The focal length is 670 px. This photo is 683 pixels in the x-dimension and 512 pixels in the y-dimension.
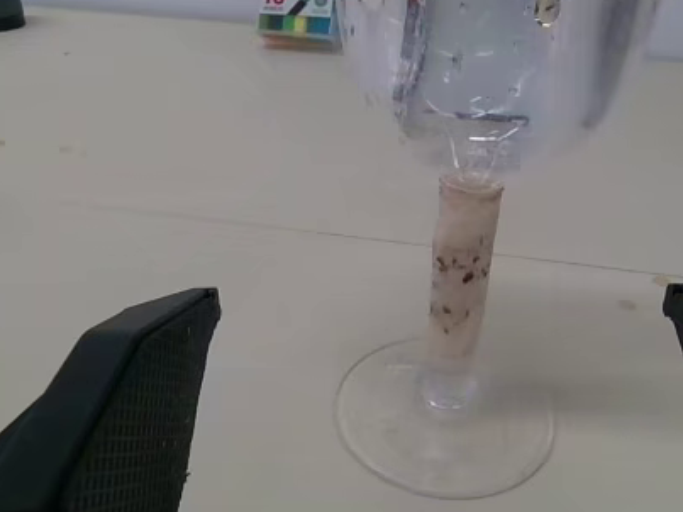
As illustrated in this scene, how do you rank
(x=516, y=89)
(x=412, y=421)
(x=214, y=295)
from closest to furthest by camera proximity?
(x=214, y=295) < (x=516, y=89) < (x=412, y=421)

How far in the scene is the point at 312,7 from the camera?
562 mm

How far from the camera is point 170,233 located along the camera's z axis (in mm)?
305

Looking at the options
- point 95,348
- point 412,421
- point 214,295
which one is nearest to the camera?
point 95,348

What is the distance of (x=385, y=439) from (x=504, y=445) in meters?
0.036

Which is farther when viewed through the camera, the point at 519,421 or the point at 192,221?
the point at 192,221

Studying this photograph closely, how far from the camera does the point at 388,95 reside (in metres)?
0.160

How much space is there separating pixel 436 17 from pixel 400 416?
121 millimetres

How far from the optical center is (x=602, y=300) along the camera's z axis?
265 mm

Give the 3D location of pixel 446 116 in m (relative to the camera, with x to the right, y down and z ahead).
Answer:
(0.025, -0.034, 0.160)

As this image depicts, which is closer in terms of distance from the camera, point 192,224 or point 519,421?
point 519,421

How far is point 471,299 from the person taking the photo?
0.666 feet

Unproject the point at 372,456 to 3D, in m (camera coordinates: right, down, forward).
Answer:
(0.009, 0.059, 0.196)

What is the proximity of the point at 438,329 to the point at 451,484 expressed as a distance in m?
0.047

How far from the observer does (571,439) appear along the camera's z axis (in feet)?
0.662

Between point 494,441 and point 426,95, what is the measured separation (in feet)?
0.352

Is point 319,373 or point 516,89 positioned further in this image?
point 319,373

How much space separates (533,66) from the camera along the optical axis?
0.152 m

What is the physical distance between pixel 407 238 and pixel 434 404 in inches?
4.29

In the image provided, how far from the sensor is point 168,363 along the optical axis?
0.269ft

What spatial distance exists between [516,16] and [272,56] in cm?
44.5

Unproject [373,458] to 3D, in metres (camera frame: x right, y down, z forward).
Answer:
(0.010, 0.059, 0.195)

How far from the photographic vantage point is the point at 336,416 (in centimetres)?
21.0
